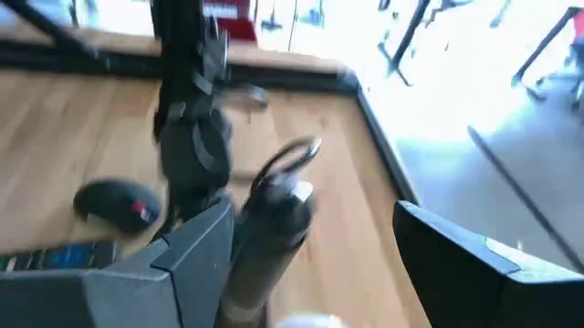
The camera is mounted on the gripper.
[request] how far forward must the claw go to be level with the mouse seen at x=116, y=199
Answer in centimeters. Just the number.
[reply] 22.8
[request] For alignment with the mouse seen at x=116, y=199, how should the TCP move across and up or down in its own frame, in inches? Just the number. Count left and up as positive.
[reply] [8.9, -4.5]
